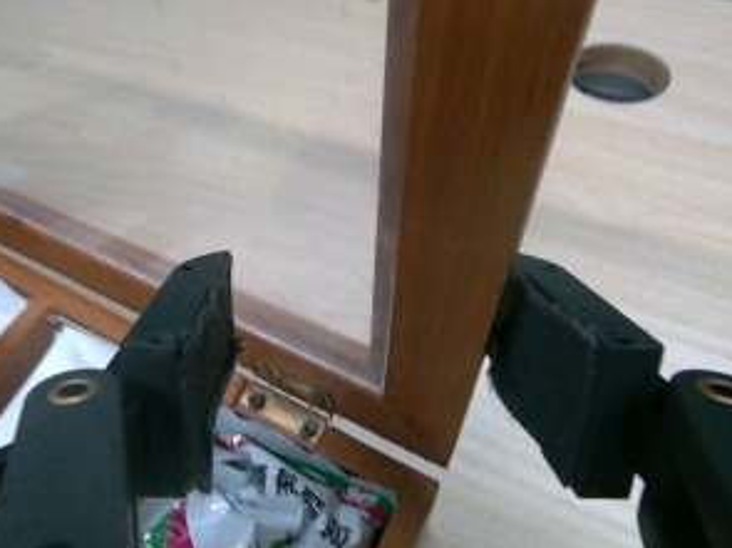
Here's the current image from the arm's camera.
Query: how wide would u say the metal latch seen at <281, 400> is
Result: Edge to edge, the metal latch seen at <281, 400> spans 1.2 cm.
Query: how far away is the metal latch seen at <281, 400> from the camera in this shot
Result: The distance from the camera to the metal latch seen at <281, 400> is 14.2 cm.
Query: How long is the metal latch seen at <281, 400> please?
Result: At its longest, the metal latch seen at <281, 400> measures roughly 2.5 cm.
